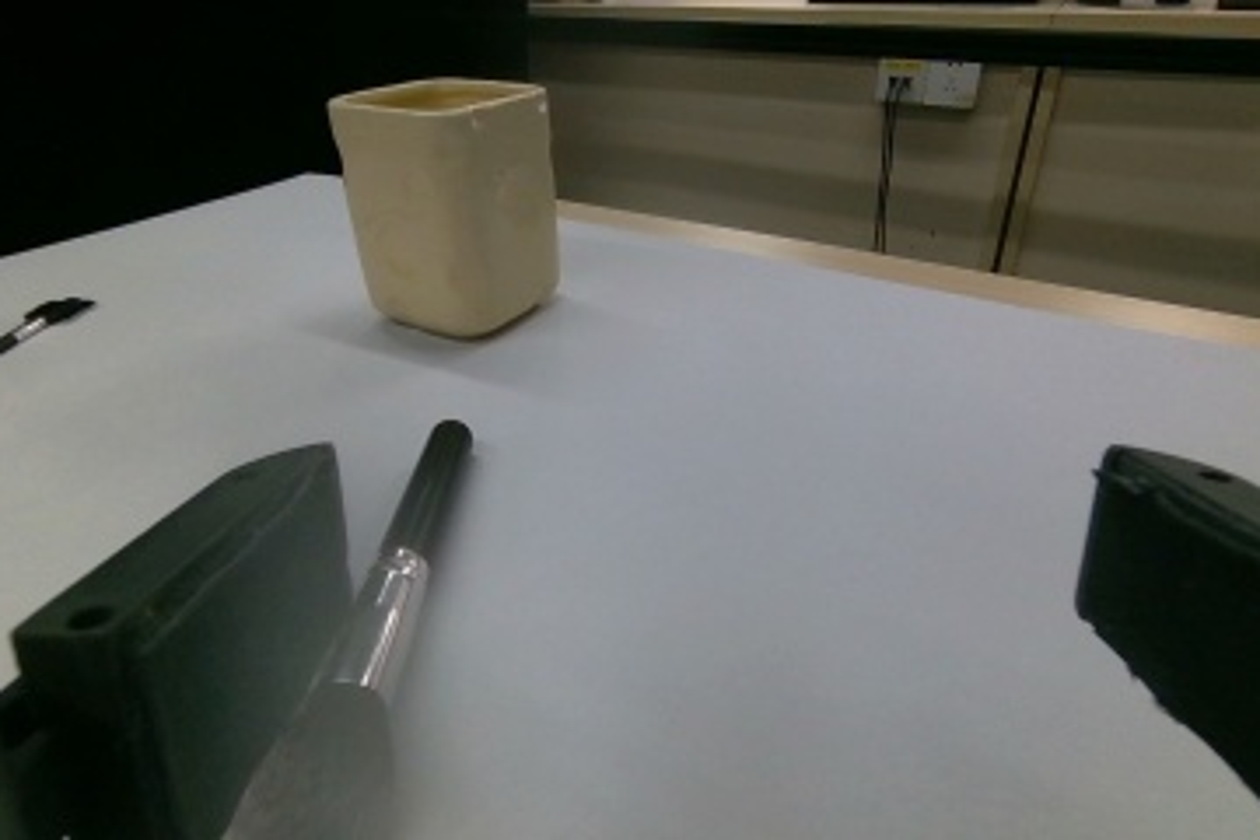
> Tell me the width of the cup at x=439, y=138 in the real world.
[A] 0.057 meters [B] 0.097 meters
B
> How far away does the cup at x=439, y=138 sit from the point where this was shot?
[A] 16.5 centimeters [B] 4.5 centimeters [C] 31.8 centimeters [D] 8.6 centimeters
C
